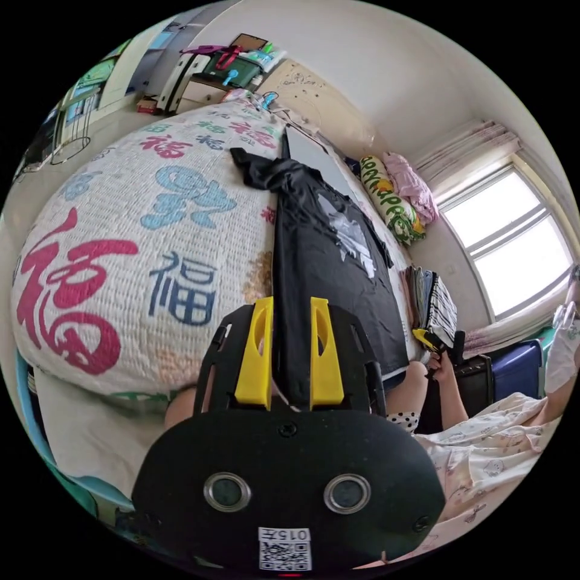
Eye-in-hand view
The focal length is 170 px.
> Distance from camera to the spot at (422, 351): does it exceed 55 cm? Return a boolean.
true
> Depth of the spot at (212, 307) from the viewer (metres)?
~0.253 m
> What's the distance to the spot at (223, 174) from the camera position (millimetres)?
~398 mm
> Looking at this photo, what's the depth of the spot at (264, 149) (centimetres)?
~61.8 cm
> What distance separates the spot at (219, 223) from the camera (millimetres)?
~334 mm
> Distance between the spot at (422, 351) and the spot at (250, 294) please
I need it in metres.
~1.237 m
